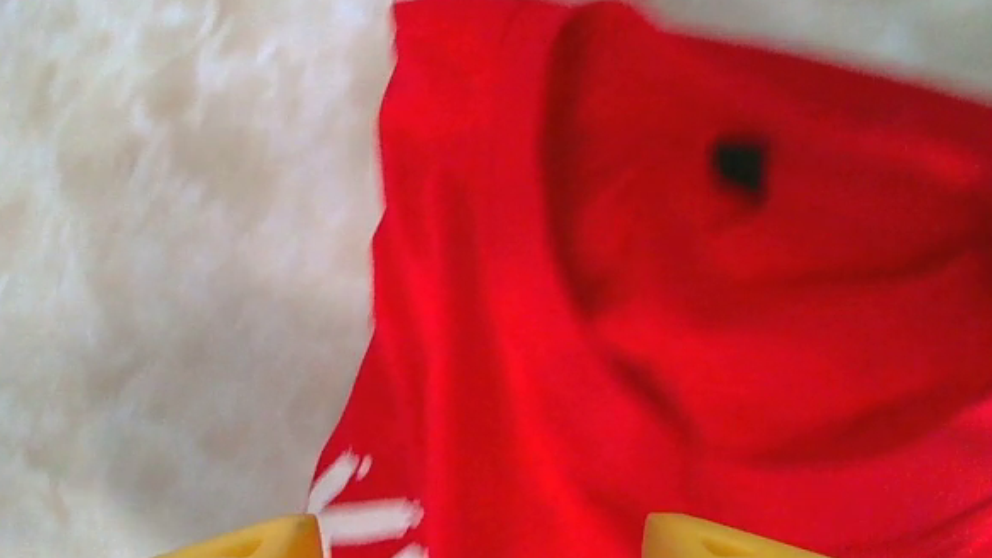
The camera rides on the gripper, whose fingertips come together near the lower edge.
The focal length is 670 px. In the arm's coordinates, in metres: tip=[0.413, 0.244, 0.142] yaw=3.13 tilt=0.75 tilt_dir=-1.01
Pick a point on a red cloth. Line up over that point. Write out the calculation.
Red cloth: at (635, 322)
Where the gripper would land: (656, 472)
Offset right in the picture ≈ -0.005 m
Offset up in the picture ≈ 0.044 m
Picture right, in the arm's axes = (cos(yaw), sin(yaw)) = (cos(3.13), sin(3.13)) = (-1.000, 0.012)
Picture up, in the arm's axes = (-sin(yaw), cos(yaw)) = (-0.012, -1.000)
Move = offset right × picture right + offset up × picture up = -0.005 × (-1.000, 0.012) + 0.044 × (-0.012, -1.000) = (0.004, -0.044) m
New position = tip + move = (0.413, 0.244) + (0.004, -0.044) = (0.417, 0.200) m
Length of the move = √(0.004² + (-0.044)²) = 0.044 m
Lined up already (within 0.02 m)? 0.044 ≥ 0.02, so no
